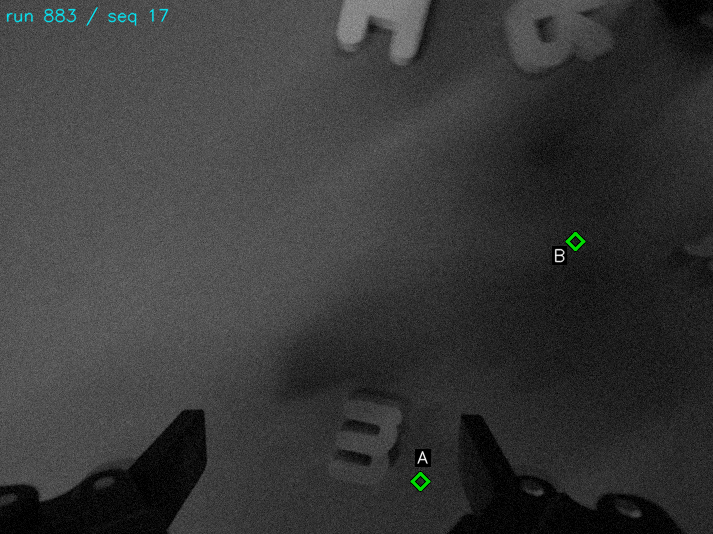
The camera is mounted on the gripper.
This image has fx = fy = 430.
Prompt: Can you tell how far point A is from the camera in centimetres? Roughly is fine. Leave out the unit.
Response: 19

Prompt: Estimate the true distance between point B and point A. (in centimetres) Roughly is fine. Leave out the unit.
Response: 12

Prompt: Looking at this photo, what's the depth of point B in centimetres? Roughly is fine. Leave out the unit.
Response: 17

